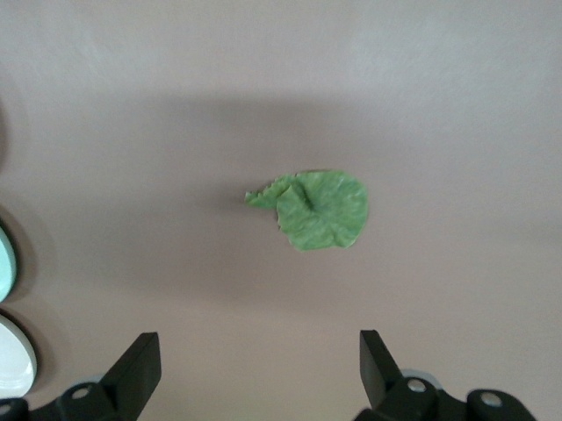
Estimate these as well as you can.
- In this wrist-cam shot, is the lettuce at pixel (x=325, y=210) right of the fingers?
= yes
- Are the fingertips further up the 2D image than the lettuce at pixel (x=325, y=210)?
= no
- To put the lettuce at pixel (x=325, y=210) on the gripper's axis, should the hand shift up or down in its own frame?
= up
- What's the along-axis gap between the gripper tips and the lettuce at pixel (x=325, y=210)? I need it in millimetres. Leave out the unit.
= 255
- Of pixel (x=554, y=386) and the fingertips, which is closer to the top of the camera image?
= the fingertips
